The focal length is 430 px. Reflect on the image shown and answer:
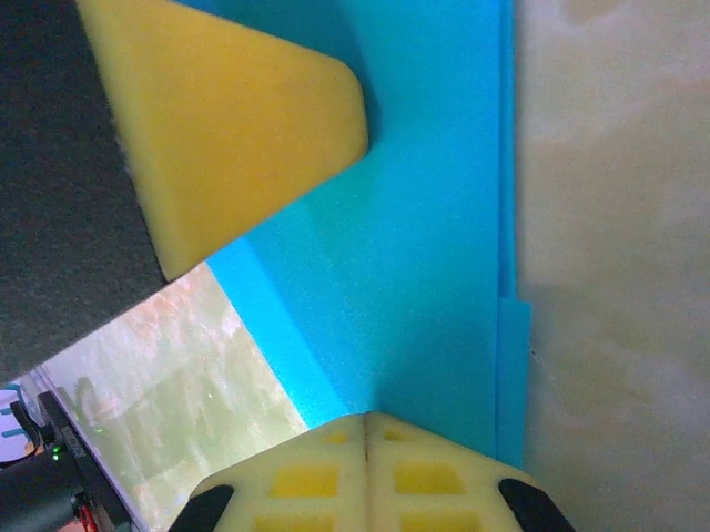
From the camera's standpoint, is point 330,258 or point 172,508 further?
point 172,508

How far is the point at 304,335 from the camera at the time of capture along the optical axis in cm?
10.4

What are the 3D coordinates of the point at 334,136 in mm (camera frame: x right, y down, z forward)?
(-4, -20, 68)

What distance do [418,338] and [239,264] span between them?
0.059 m

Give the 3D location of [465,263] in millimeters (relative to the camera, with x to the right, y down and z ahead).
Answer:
(17, -1, 69)

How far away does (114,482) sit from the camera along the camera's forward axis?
303mm

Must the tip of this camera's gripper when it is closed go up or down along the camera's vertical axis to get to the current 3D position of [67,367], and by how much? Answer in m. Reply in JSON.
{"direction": "down", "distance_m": 0.041}

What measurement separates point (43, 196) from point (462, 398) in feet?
0.221

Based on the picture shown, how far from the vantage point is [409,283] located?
7.7cm

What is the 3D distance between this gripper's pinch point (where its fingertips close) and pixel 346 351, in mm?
18

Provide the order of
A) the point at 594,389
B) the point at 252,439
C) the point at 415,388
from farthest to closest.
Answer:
1. the point at 252,439
2. the point at 415,388
3. the point at 594,389

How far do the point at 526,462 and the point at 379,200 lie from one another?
51mm

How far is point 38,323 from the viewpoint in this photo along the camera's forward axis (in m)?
0.045

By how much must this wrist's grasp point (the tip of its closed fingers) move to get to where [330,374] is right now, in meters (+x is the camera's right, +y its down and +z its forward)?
(-0.008, -0.012, 0.007)

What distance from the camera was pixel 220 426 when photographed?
0.501 feet

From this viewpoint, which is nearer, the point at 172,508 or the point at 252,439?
the point at 252,439

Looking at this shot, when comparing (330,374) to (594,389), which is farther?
(330,374)

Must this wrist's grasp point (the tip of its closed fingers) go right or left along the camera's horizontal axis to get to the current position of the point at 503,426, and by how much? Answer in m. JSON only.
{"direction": "right", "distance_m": 0.023}

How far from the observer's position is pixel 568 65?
54 millimetres

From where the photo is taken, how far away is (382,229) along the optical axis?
7.9cm

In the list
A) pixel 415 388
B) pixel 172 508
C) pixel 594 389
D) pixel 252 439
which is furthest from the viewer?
pixel 172 508

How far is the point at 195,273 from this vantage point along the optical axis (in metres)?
0.138

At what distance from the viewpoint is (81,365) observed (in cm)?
29.1

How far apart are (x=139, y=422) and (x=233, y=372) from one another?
0.124m

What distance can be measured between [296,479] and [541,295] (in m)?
0.049

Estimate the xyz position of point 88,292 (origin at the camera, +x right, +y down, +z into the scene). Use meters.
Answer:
(-0.030, 0.003, 0.047)

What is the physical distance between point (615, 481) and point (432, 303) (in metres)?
0.037
